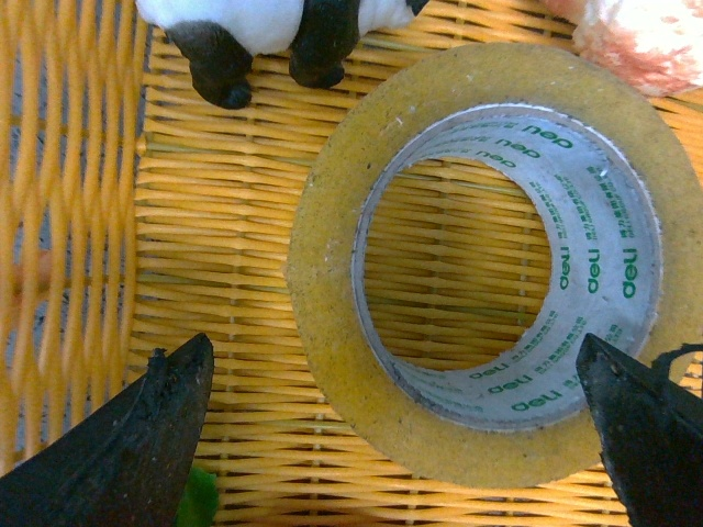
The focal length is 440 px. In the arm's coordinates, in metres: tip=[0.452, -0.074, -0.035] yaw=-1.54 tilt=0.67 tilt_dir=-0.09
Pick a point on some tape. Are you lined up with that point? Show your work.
Tape: at (326, 280)
Where the gripper would land if lowered straight down: (392, 348)
Error right in the image ≈ -0.017 m
Error up in the image ≈ 0.016 m
Image right, in the arm's axes = (cos(yaw), sin(yaw)) = (cos(-1.54), sin(-1.54)) = (0.031, -1.000)
Image up, in the arm's axes = (-sin(yaw), cos(yaw)) = (1.000, 0.031)
Move = error right × image right + error up × image up = -0.017 × (0.031, -1.000) + 0.016 × (1.000, 0.031) = (0.015, 0.017) m
Goal = tip + move = (0.452, -0.074) + (0.015, 0.017) = (0.467, -0.057) m
Length of the move = √(0.015² + 0.017²) = 0.023 m
Lined up (within 0.02 m)? 0.023 ≥ 0.02, so no
